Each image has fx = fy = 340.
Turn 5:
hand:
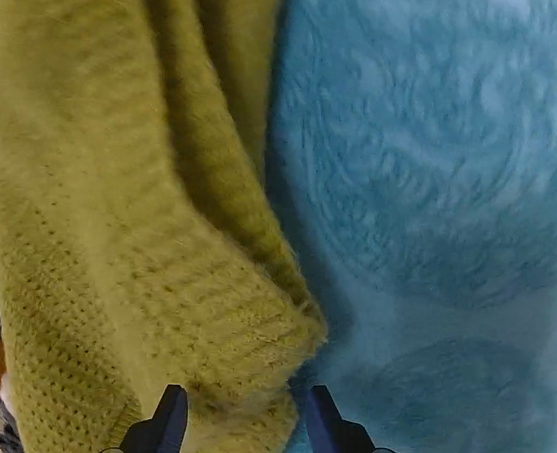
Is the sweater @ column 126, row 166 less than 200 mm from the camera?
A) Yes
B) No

A) Yes

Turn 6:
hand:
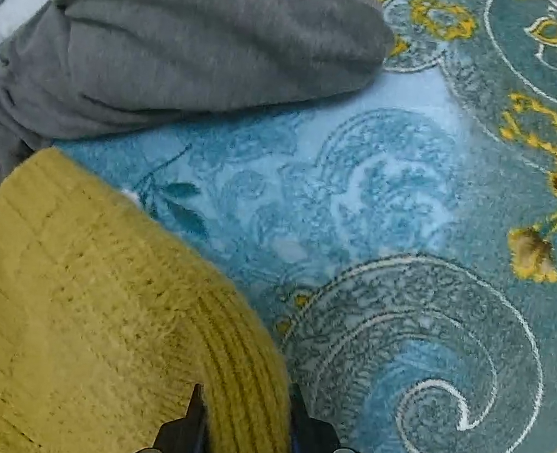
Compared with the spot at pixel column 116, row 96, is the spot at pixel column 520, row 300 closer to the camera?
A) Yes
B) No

A) Yes

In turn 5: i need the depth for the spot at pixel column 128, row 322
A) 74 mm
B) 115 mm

B) 115 mm

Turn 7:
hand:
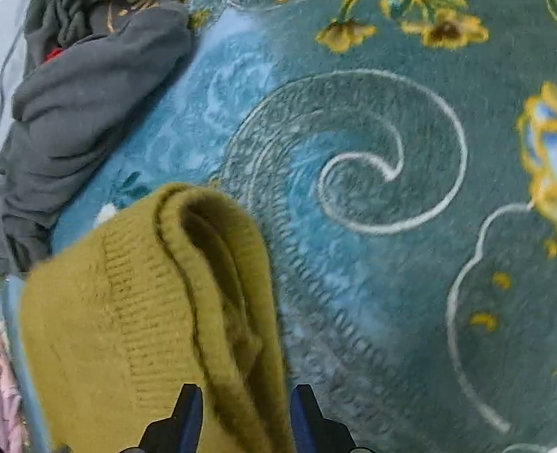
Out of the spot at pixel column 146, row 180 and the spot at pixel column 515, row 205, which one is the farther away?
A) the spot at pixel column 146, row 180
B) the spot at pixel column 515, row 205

A) the spot at pixel column 146, row 180

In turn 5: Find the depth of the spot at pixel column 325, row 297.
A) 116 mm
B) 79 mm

A) 116 mm

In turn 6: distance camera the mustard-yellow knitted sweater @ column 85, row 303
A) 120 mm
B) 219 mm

A) 120 mm

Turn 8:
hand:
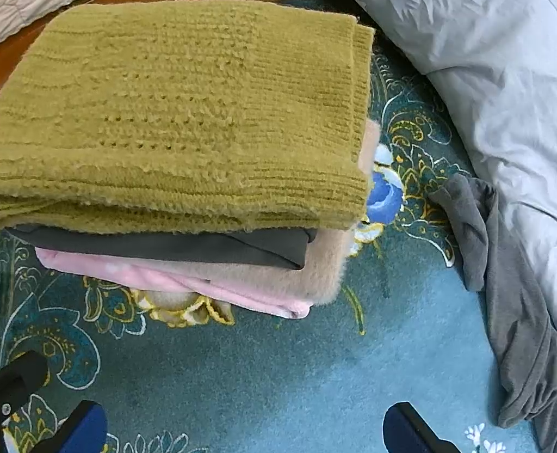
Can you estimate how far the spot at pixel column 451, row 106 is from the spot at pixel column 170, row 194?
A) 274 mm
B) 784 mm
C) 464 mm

C) 464 mm

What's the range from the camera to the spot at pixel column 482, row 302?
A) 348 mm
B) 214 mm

A) 348 mm

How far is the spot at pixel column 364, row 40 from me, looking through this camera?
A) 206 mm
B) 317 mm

A) 206 mm

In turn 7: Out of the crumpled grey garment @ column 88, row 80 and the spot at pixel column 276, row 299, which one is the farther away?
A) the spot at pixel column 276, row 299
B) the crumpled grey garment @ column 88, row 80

B) the crumpled grey garment @ column 88, row 80

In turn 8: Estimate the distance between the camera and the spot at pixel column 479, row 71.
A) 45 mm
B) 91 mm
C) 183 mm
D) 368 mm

D) 368 mm

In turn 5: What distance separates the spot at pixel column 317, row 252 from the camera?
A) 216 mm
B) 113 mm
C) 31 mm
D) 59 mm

B) 113 mm

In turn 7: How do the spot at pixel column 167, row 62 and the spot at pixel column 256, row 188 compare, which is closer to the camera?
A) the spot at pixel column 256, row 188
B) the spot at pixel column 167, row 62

A) the spot at pixel column 256, row 188

